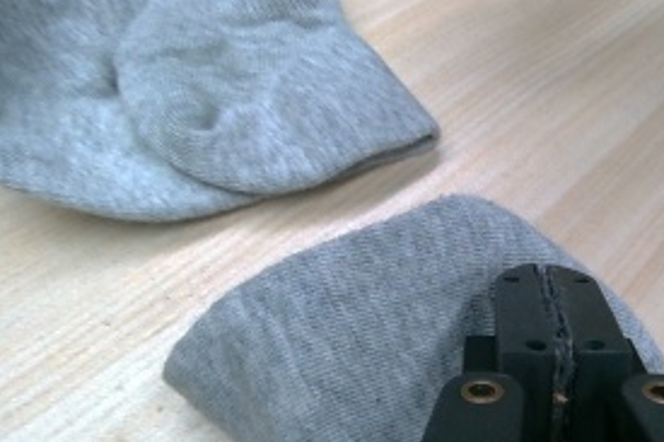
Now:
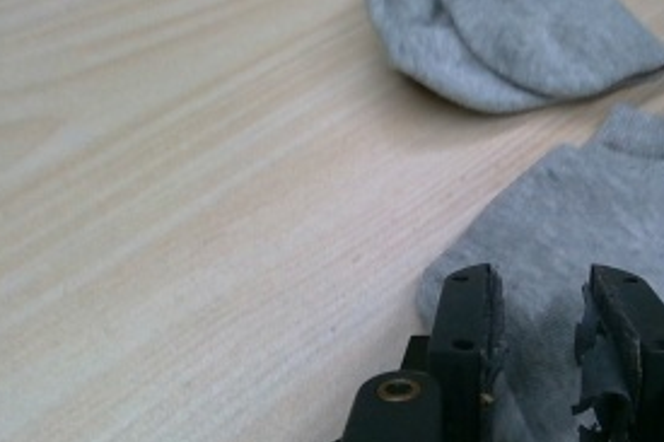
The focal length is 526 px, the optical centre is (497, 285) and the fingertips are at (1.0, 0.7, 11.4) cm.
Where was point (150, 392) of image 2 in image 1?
out of view
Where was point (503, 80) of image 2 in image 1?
[182, 176]
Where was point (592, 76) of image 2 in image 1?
[308, 163]
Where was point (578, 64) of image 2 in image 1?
[293, 146]
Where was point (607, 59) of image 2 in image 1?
[329, 139]
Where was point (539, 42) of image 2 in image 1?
[249, 116]
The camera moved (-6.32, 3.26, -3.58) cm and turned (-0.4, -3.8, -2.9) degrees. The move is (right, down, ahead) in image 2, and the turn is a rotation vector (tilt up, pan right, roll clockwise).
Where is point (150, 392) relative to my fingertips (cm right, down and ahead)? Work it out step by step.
In image 1: out of view, so can't triangulate
Estimated depth ≈ 11.2 cm
Right of the camera = (x - centre x) * depth / focal length = (150 - 497) * 11.2 / 526 = -7.4 cm
Down from the camera = (y - centre y) * depth / focal length = (392 - 285) * 11.2 / 526 = 2.3 cm
From the fingertips = (right, down, depth) - fingertips = (-7.4, 2.3, 11.2) - (1.0, 0.7, 11.4) = (-8.4, 1.6, -0.2) cm
Would closing now pinch that exact spot? no
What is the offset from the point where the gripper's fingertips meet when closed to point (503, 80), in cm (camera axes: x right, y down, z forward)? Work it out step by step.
In image 1: (182, 176)
Lens distortion: small
With the camera's turn undone = (182, 176) rotated by (0.4, 3.8, 2.9) degrees = (233, 162)
Shift in x = 233 - 503 = -270 px
Pixels from centre = 233 - 497 = -264 px
Depth = (focal length * move right - pixels from centre * move ahead) / shift = (526 * (-6.32) - (-264) * (-3.58)) / (-270) = (-3324.32 - 945.12) / (-270) = -4269.44 / (-270) = 15.8 cm
Right of the camera = (x - centre x) * depth / focal length = (503 - 497) * 15.8 / 526 = 0.2 cm
Down from the camera = (y - centre y) * depth / focal length = (80 - 285) * 15.8 / 526 = -6.2 cm
From the fingertips = (right, down, depth) - fingertips = (0.2, -6.2, 15.8) - (1.0, 0.7, 11.4) = (-0.8, -6.9, 4.4) cm
Would closing now pinch that exact spot? no
